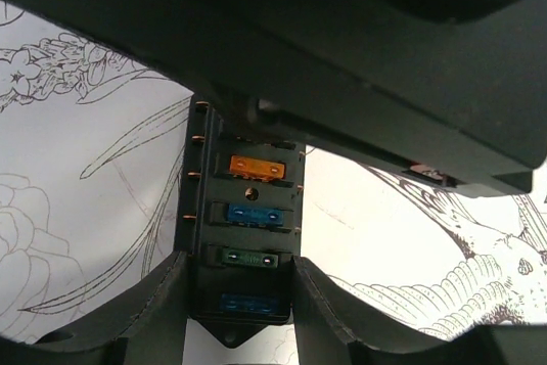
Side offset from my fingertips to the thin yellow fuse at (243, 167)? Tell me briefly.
Maybe 0.6 cm to the right.
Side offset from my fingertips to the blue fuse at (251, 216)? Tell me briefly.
Maybe 0.8 cm to the right.
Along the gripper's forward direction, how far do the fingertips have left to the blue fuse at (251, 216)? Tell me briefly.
Around 0.8 cm to go.
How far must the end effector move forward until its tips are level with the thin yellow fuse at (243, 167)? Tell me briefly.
Still 2.2 cm.
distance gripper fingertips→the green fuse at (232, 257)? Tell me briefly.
My estimate: 1.4 cm.
